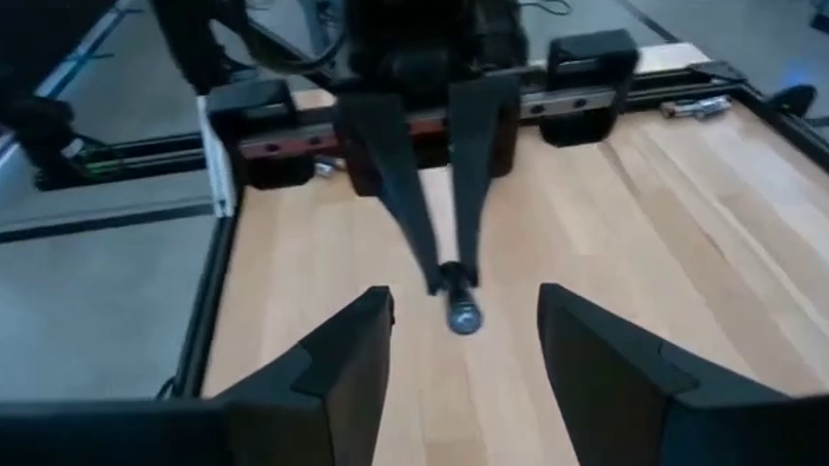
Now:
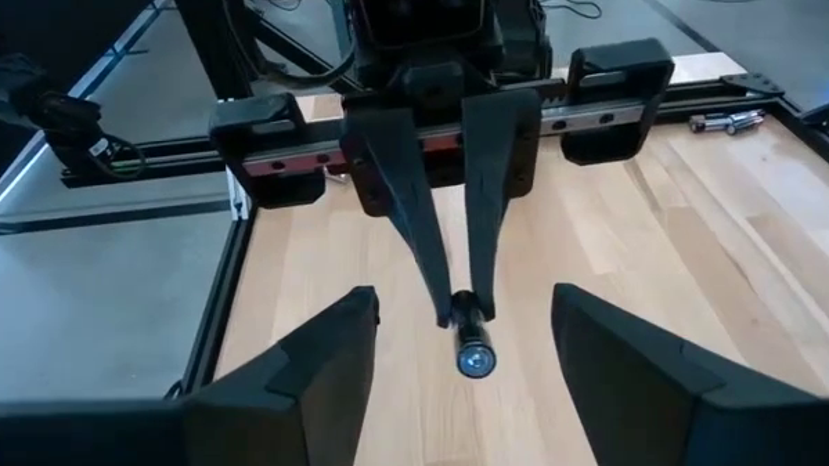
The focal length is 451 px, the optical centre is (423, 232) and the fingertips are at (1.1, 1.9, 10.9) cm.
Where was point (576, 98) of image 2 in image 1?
[553, 84]
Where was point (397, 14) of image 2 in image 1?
[388, 2]
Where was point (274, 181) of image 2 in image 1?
[268, 164]
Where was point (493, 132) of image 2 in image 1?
[477, 114]
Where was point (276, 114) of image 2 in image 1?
[269, 98]
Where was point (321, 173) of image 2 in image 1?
[311, 158]
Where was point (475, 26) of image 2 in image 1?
[459, 15]
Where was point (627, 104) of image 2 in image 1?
[599, 90]
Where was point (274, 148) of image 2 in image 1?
[268, 132]
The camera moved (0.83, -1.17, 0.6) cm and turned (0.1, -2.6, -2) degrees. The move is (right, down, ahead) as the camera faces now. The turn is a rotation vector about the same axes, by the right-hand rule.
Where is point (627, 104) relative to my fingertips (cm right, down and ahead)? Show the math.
Same point in image 1: (599, 90)
Lens distortion: small
Without the rotation = (599, 90) rotated by (-0.1, 2.6, 2) degrees = (628, 95)
Parallax in y = 95 - 104 = -9 px, too small to triangulate
Depth by eye ~ 19.0 cm
Right of the camera = (x - centre x) * depth / focal length = (627 - 423) * 19.0 / 451 = 8.6 cm
Down from the camera = (y - centre y) * depth / focal length = (104 - 232) * 19.0 / 451 = -5.4 cm
From the fingertips = (right, down, depth) - fingertips = (8.6, -5.4, 19.0) - (1.1, 1.9, 10.9) = (7.5, -7.3, 8.1) cm
Between the fingers? no
